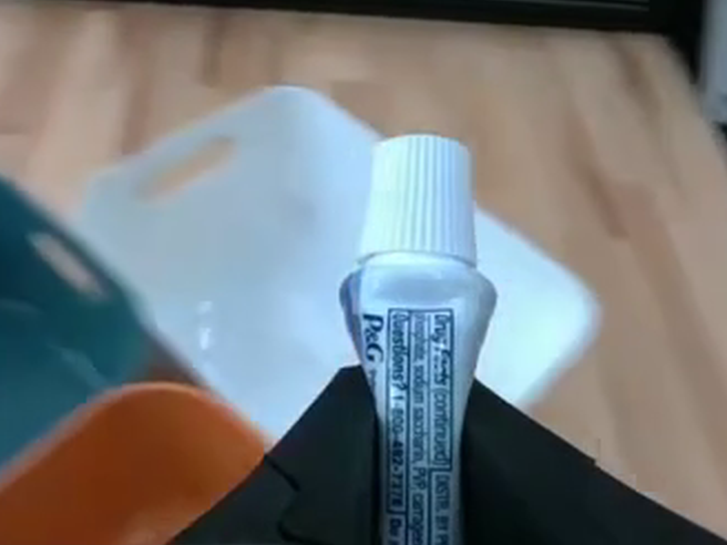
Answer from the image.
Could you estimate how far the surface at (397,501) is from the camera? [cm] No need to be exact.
Maybe 8 centimetres.

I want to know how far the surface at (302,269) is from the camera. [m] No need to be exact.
0.38 metres from the camera.

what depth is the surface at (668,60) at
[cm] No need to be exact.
Around 55 centimetres.

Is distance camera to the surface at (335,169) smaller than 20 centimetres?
No.

